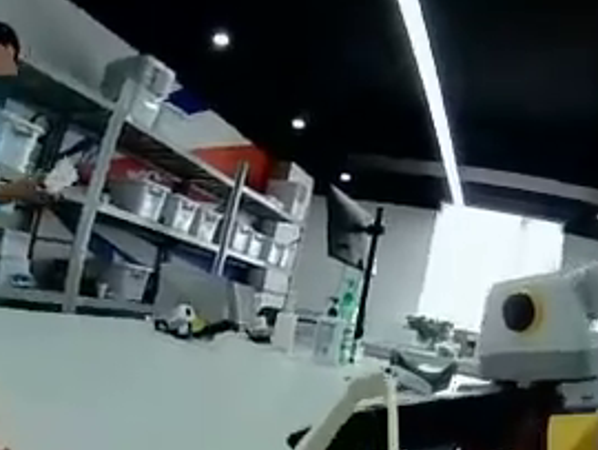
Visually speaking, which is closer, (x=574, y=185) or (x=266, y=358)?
(x=266, y=358)

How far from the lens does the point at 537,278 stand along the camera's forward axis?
23.6cm

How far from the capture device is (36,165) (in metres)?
2.907

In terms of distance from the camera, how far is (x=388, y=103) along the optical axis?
14.176ft

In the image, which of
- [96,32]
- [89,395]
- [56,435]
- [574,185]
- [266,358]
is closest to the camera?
[56,435]

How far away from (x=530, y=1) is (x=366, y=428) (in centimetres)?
297.4

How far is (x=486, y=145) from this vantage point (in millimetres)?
4477

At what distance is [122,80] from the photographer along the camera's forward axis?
300.4 centimetres

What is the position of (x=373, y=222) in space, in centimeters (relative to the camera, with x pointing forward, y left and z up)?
(252.8, -40.0, 1.4)

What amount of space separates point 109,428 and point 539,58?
3432 mm

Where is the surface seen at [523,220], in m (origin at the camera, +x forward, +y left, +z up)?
(5.249, -2.707, 0.136)

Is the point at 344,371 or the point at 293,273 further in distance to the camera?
the point at 293,273

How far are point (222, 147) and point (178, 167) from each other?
3.591 ft

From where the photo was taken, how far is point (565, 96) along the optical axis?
3198 mm

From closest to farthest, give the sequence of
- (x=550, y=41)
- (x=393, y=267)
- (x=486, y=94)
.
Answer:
(x=550, y=41) → (x=486, y=94) → (x=393, y=267)

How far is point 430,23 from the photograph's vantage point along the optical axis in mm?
2990

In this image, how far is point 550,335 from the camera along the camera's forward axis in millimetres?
221

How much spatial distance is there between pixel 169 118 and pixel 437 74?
2.017 meters

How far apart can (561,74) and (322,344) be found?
285.8 centimetres

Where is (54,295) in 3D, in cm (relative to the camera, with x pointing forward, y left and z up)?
(238.7, 140.9, -31.7)

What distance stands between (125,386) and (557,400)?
55.1cm

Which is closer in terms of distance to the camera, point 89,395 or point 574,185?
point 89,395

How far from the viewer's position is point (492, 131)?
4189 mm
